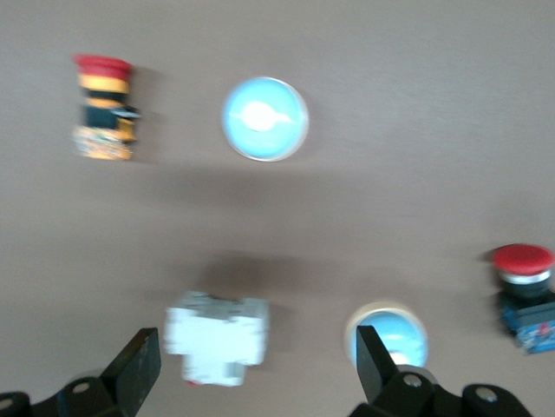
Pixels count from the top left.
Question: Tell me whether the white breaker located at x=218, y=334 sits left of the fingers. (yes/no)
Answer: Yes.

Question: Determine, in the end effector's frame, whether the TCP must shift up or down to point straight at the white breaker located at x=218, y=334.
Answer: Shift down.

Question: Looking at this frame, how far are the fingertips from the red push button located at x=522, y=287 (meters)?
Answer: roughly 0.211 m

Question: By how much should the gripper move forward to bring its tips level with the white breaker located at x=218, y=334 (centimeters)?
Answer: About 10.5 cm, forward only.

